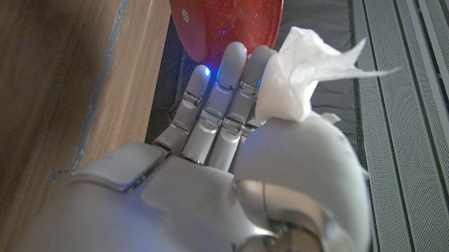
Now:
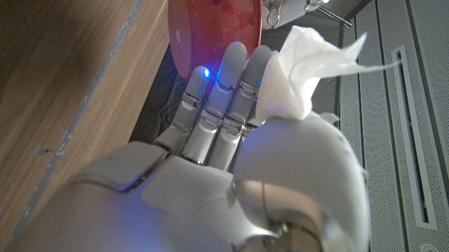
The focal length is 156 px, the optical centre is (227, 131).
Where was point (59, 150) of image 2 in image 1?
[74, 169]
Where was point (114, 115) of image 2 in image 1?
[123, 122]
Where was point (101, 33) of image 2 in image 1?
[92, 31]
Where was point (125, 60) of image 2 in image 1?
[124, 60]
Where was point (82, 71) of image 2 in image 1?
[80, 78]
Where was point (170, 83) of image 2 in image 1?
[175, 80]
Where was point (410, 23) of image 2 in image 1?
out of view
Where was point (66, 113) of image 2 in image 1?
[73, 128]
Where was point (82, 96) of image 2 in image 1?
[86, 107]
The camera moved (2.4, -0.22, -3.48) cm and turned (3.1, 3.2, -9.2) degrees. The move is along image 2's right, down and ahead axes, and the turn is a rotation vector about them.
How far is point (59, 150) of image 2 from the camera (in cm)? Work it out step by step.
In image 1: (74, 169)
Lens distortion: small
With the camera's turn undone = (74, 169) rotated by (-3.1, -3.2, 9.2) degrees = (49, 153)
Parallax in x = 49 - 59 = -10 px
Pixels from centre = 49 - 227 = -178 px
Depth = (focal length * move right - pixels from centre * move ahead) / parallax = (156 * 2.4 - (-178) * (-3.48)) / (-10) = (374.4 - 619.44) / (-10) = -245.04 / (-10) = 24.5 cm
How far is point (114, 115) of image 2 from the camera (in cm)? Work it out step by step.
In image 1: (123, 122)
Lens distortion: small
With the camera's turn undone = (123, 122) rotated by (-3.1, -3.2, 9.2) degrees = (113, 112)
Parallax in y = 112 - 115 = -3 px, too small to triangulate
Depth by eye ~ 36.6 cm
